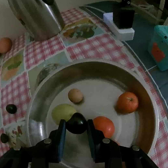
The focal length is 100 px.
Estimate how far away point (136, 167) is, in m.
0.045
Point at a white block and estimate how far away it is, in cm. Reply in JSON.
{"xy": [121, 29], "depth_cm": 18.3}
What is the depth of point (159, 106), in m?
0.145
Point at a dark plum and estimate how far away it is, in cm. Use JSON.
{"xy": [77, 125], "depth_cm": 11.3}
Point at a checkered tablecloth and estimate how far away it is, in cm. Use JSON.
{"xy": [46, 45], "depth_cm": 25.6}
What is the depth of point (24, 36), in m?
0.319
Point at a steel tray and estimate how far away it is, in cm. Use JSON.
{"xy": [147, 99], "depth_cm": 13.3}
